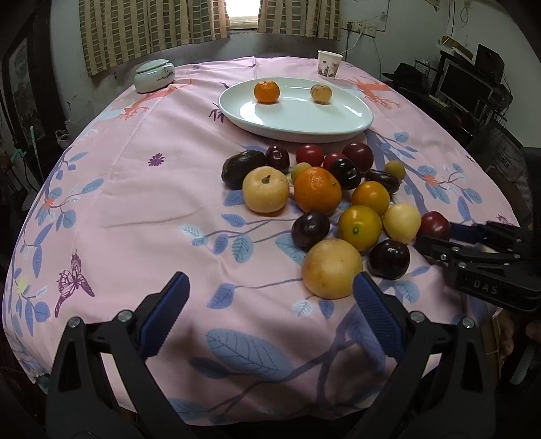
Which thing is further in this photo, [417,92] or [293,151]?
[417,92]

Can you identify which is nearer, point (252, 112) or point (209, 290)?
point (209, 290)

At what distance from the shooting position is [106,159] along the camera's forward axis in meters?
0.253

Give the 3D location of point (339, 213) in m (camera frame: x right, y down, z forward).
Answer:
(0.066, -0.001, 0.191)

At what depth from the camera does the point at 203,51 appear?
2.895 feet

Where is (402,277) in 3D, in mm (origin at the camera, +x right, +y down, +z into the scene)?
(111, 53, 143)

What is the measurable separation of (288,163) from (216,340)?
18.0cm

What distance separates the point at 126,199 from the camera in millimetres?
203

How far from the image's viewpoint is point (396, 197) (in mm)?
214

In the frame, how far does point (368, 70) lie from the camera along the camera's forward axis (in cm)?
105.2

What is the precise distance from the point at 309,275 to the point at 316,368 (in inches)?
2.51

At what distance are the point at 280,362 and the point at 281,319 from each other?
0.028 m

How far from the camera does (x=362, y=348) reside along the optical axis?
9.9cm

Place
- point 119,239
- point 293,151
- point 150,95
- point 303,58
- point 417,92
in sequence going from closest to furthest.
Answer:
point 119,239, point 293,151, point 150,95, point 303,58, point 417,92

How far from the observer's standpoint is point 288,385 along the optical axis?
0.090 metres

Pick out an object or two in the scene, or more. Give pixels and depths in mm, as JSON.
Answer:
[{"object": "pale speckled fruit", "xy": [320, 93], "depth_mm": 332}, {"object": "yellow pear", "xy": [331, 268], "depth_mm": 130}, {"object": "round desk", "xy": [141, 189], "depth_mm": 212}, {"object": "paper cup", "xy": [329, 63], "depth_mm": 448}, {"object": "glazed lidded jar", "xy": [154, 75], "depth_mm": 430}]

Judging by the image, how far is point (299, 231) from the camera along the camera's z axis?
0.516 feet

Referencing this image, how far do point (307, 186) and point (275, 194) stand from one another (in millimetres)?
29
